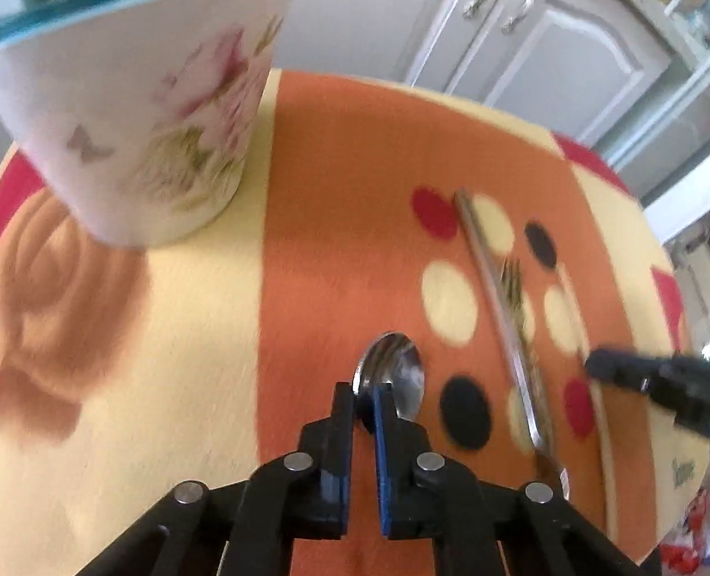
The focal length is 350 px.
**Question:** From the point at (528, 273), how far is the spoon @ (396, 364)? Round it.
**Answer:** 11 centimeters or so.

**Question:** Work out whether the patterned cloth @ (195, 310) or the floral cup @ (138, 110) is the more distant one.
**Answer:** The patterned cloth.

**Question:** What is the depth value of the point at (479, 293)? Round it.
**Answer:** 17 centimeters, roughly.

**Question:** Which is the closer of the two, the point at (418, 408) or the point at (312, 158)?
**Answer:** That's the point at (418, 408).

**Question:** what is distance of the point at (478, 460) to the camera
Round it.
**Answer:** The depth is 13 centimeters.

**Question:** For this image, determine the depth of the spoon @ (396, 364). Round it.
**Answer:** The depth is 14 centimeters.

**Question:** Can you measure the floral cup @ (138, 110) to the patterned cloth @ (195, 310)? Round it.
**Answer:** I'd say 8 centimeters.

